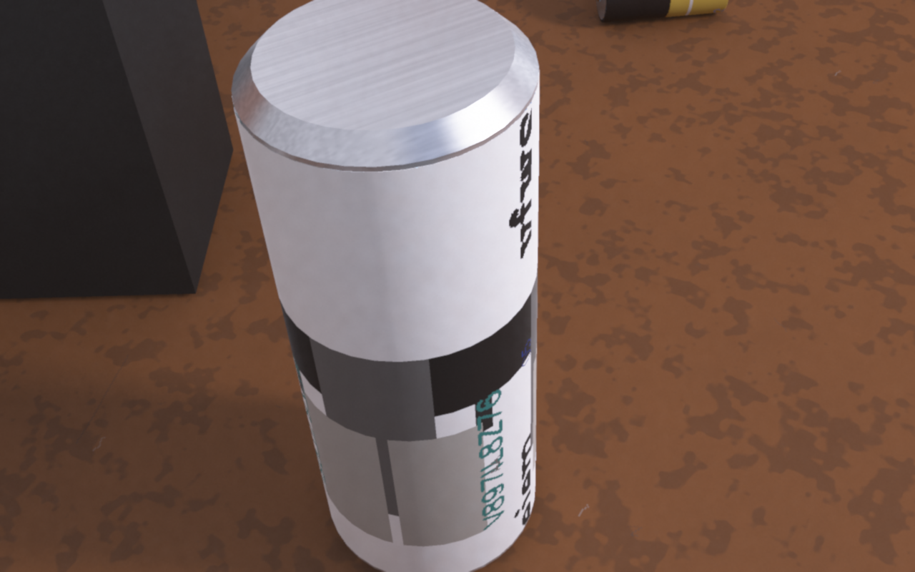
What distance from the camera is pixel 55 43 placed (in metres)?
0.263

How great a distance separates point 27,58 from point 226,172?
0.349 ft

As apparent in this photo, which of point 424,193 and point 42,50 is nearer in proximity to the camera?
point 424,193

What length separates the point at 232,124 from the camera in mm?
393

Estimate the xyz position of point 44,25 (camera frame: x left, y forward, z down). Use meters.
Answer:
(0.103, 0.260, -0.065)

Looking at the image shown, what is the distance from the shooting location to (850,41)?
1.356 ft

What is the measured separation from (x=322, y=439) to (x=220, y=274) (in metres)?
0.123

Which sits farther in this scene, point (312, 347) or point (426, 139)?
point (312, 347)

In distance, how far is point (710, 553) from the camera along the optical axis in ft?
0.841

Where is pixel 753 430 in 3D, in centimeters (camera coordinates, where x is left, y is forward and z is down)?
(-8.0, 28.2, 3.9)

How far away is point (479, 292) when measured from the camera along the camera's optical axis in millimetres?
187

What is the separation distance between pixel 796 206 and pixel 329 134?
0.741 ft

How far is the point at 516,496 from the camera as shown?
0.800 ft

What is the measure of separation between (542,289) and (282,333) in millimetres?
81

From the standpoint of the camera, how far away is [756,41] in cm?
41.6

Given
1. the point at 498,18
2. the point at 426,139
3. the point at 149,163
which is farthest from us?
the point at 149,163

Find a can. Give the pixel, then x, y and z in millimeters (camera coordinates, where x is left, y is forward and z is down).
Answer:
[405,264], at (9, 176, -4)

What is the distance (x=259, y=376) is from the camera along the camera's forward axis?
304mm
